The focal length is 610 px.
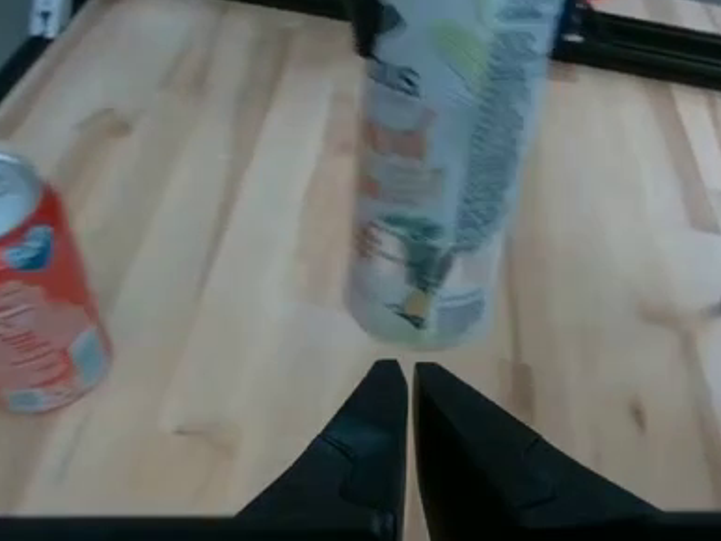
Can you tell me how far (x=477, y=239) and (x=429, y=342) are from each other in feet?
0.160

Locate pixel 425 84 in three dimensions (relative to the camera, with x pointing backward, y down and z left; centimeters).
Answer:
(-17.6, -5.3, -1.9)

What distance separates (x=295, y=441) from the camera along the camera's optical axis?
0.306 meters

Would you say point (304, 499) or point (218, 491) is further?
point (218, 491)

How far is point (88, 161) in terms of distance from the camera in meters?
0.415

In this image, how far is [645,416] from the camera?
0.339 m

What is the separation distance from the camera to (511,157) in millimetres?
197

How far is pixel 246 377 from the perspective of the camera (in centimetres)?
32.6

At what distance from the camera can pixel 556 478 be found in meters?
0.064

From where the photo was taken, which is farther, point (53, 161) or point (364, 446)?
point (53, 161)

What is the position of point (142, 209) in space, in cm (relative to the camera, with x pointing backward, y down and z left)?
(-39.4, -3.9, 14.1)

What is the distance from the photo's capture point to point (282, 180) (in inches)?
16.80

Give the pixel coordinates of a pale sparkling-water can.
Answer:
(436, 137)

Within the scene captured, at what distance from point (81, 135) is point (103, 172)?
43 mm

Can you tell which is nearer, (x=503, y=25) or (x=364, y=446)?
(x=364, y=446)

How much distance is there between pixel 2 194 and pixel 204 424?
0.468ft

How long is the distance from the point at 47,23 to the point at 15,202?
0.350m

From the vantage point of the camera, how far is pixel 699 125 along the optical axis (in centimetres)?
53.7
